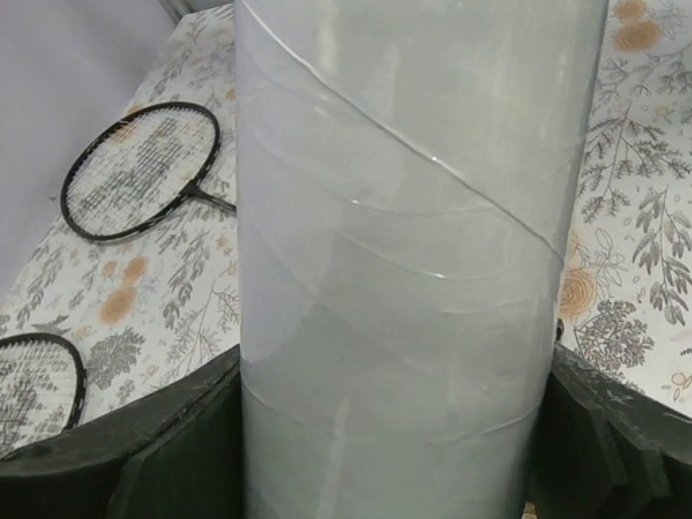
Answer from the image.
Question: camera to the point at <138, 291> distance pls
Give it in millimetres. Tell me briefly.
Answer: 571 mm from the camera.

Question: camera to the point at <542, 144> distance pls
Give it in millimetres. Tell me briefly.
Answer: 82 mm from the camera.

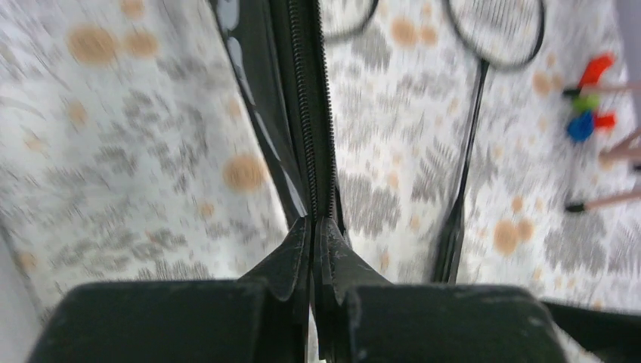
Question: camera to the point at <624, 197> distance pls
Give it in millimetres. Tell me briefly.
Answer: 467 mm from the camera.

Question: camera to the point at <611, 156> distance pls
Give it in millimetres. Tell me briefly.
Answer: 527 mm from the camera.

